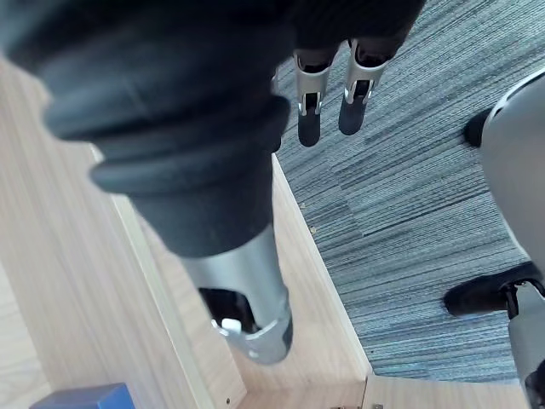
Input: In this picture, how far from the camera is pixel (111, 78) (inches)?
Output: 1.7in
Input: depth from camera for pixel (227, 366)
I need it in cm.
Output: 71.3cm
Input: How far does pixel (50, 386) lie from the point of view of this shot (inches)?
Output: 16.4in
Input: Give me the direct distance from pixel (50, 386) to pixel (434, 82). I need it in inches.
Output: 34.4in
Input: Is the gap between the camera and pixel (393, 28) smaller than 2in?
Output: no
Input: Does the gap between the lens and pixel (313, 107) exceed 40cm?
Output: no
